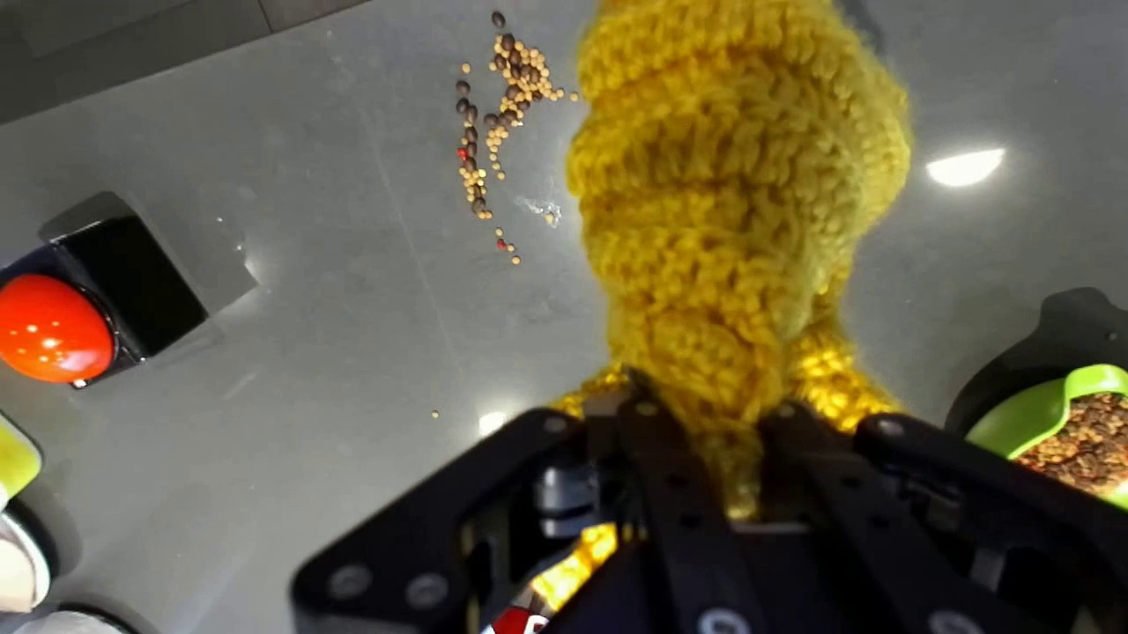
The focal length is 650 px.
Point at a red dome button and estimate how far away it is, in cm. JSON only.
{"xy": [53, 327], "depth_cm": 45.5}
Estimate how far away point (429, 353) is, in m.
0.551
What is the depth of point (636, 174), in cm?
13.5
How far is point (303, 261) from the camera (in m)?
0.530
